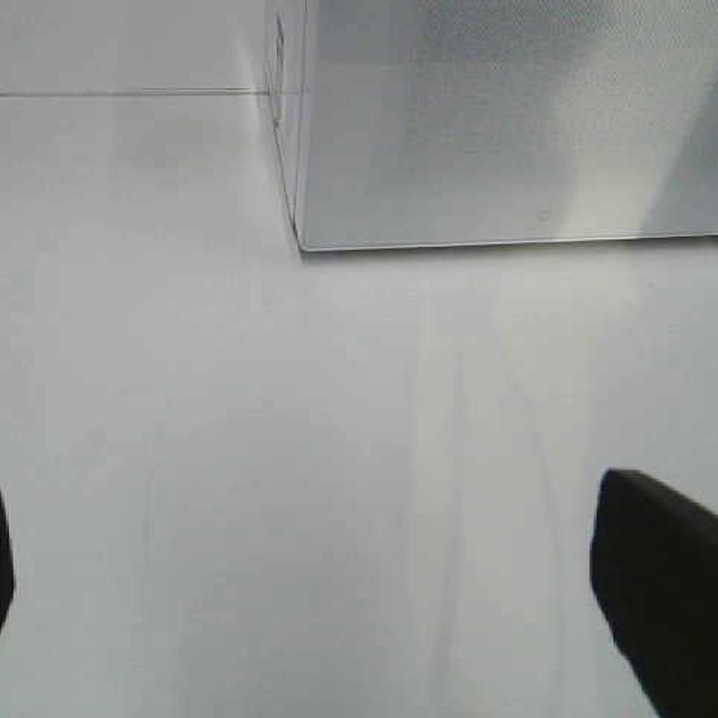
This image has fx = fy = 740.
How far must the end effector travel sideways and vertically to aim directly at the microwave @ column 439, row 123? Tell me briefly. Answer: Move 9.5 cm right and 2.7 cm up to align with the microwave @ column 439, row 123.
